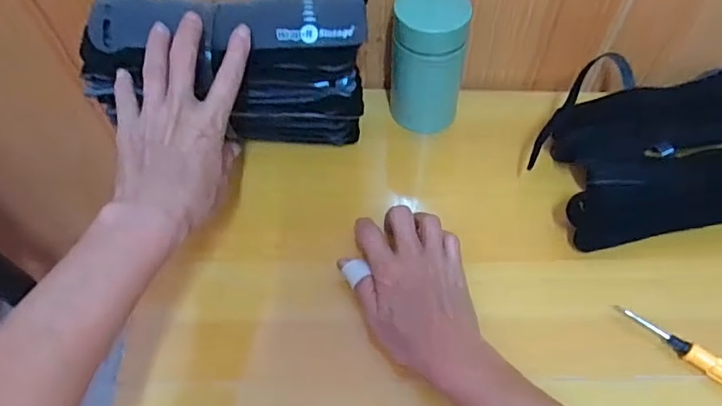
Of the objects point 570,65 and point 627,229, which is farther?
point 570,65

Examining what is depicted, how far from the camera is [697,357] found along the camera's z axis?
0.372 metres

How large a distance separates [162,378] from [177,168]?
0.560 feet

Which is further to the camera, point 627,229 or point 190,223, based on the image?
point 627,229

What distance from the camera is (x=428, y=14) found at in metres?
0.445

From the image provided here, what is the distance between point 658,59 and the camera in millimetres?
530

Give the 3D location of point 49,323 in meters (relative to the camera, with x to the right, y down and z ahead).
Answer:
(-0.149, 0.059, 0.263)

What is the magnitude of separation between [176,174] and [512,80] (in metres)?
0.358

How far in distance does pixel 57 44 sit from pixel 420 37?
340 millimetres

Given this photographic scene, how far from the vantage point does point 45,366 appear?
251 millimetres

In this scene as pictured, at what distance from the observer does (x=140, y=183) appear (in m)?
0.350

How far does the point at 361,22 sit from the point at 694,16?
1.051ft

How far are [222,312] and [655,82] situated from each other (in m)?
0.499

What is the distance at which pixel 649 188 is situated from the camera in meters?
0.457

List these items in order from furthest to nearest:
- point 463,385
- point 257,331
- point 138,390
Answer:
point 257,331, point 138,390, point 463,385

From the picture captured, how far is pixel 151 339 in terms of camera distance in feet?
1.311

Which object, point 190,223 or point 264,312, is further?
point 264,312

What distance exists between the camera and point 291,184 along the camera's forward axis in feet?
1.760

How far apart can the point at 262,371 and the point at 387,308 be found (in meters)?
0.197

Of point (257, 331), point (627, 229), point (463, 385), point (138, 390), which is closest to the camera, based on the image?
point (463, 385)

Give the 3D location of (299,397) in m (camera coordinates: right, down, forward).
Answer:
(-0.060, 0.192, 0.514)

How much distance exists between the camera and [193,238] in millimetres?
431

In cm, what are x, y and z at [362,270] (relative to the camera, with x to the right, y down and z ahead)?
(0.1, 5.2, 40.1)
